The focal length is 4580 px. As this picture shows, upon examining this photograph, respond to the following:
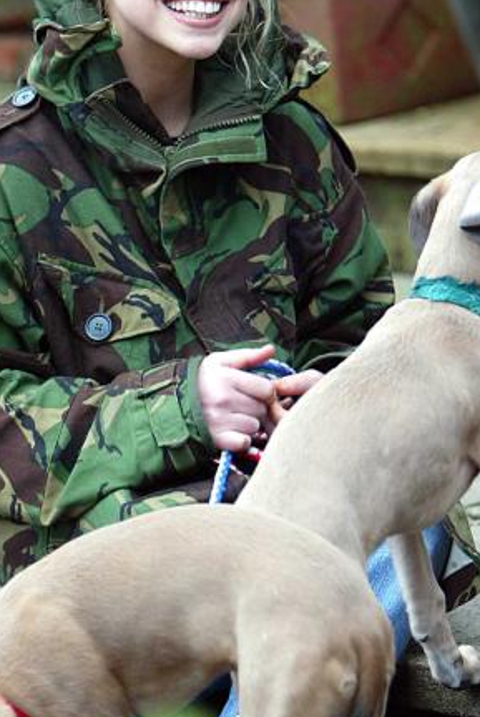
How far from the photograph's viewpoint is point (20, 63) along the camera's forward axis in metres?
15.9

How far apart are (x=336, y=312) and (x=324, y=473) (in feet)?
4.85

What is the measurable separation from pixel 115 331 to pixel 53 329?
4.6 inches

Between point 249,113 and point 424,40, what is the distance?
676 cm

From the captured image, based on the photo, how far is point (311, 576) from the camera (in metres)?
5.99

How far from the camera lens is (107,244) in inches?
298

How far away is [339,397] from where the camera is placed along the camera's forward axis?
6623 millimetres

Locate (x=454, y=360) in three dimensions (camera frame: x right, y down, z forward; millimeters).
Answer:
(315, 4, 6755)

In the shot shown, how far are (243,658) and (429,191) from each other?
1.46 m

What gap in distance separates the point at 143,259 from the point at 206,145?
0.74 feet

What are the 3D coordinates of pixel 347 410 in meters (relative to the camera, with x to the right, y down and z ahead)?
(0.16, 0.08, 6.59)

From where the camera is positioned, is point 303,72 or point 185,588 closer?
point 185,588

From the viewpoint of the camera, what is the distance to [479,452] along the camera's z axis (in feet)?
22.2

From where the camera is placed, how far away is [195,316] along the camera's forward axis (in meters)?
7.61

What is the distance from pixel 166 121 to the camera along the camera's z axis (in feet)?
25.4

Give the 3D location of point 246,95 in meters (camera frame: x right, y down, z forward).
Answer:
(0.01, -0.44, 7.70)

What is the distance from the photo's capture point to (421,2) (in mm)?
14219

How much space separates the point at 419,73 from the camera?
1434 centimetres

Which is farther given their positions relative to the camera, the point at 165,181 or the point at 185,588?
the point at 165,181

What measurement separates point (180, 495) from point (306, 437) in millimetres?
629
